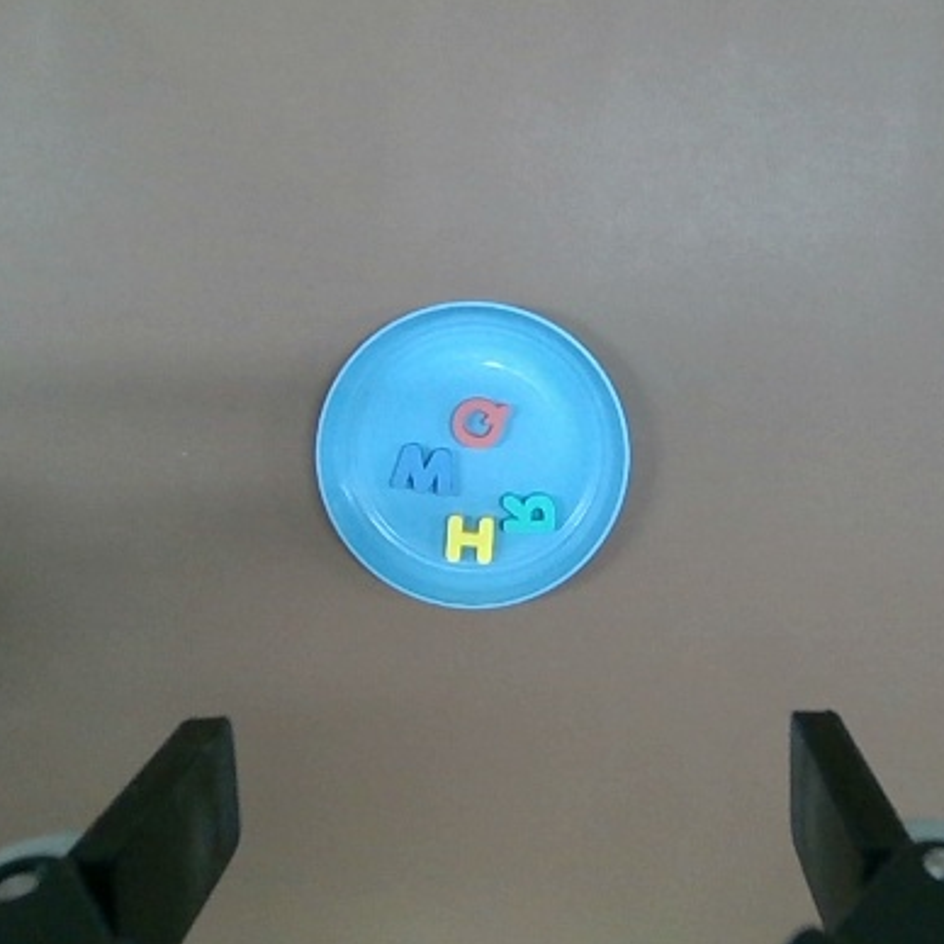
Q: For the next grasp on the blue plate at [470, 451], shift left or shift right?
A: Left
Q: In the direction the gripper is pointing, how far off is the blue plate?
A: Roughly 44.5 cm
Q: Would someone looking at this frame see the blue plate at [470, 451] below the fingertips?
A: No
